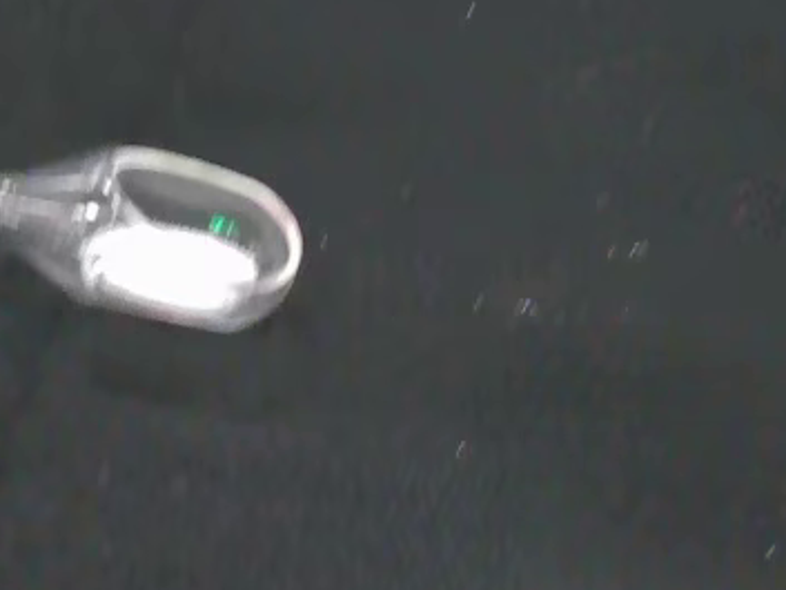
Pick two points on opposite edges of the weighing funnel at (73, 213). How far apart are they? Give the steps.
Physical span ≈ 3.4 cm
Edges: (58, 289), (86, 156)
Span in the image = √((86 − 58)² + (289 − 156)²) = 136 px
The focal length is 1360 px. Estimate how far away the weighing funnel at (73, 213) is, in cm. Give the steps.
Distance from the camera = focal length × physical span ÷ span in the image = 1360 × 3.4 ÷ 136 = 34.0 cm
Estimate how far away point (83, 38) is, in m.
0.40
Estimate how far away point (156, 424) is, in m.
0.29
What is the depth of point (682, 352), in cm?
32.2
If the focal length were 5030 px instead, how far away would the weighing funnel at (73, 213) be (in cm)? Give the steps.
Distance from the camera = focal length × physical span ÷ span in the image = 5030 × 3.4 ÷ 136 = 125.8 cm
